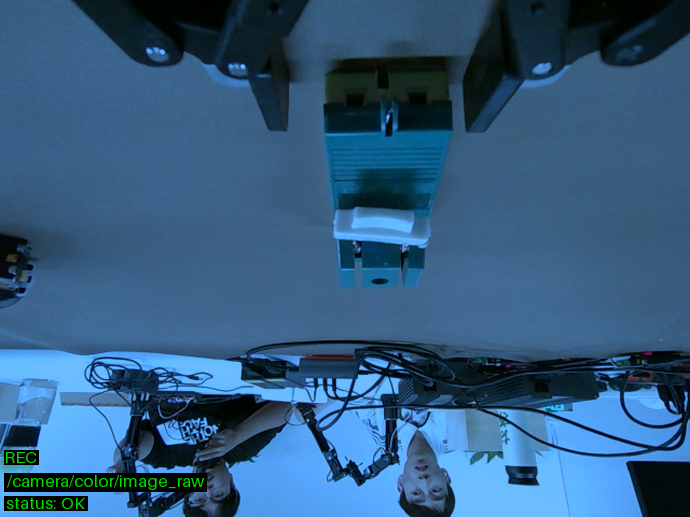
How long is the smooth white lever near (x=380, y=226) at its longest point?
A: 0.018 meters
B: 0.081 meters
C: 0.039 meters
C
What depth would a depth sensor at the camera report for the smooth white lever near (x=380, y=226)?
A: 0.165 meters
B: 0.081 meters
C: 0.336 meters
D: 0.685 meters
A
